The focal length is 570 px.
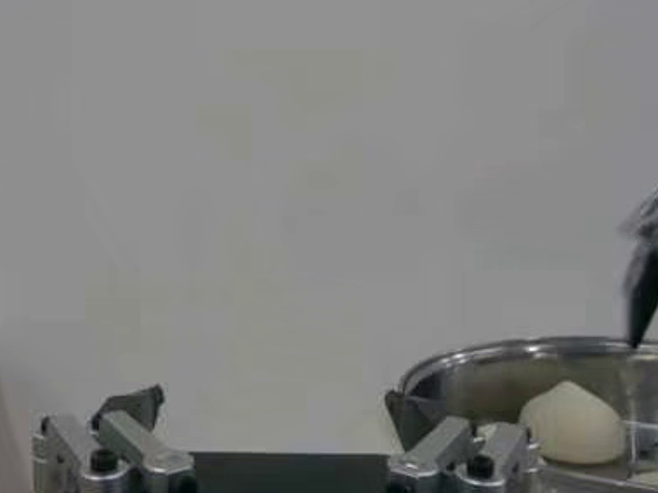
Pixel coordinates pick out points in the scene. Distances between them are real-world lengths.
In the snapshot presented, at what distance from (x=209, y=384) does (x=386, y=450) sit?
24.2 cm

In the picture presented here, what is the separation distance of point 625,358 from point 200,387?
469 mm

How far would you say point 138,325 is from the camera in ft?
2.305

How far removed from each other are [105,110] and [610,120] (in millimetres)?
607

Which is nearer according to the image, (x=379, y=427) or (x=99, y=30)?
(x=99, y=30)

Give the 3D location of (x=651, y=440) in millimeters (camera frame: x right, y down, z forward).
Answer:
(261, 158, 496)

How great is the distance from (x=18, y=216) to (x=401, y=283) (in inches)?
19.28

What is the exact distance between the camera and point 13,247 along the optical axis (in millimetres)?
681

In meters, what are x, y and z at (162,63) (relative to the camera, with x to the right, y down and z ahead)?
(-0.202, -0.222, 0.676)

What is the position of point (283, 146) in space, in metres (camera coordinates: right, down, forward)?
(-0.057, -0.121, 0.696)

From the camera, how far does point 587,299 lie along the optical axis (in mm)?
741

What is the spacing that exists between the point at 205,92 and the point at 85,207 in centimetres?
20.6

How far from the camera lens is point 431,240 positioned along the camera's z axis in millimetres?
721

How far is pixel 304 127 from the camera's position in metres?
0.696

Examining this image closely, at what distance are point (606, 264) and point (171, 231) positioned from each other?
1.755 feet

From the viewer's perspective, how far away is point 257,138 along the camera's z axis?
69.2 centimetres

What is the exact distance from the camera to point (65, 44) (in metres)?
0.664

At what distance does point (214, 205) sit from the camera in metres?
0.696

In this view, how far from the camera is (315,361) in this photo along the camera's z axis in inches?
28.52
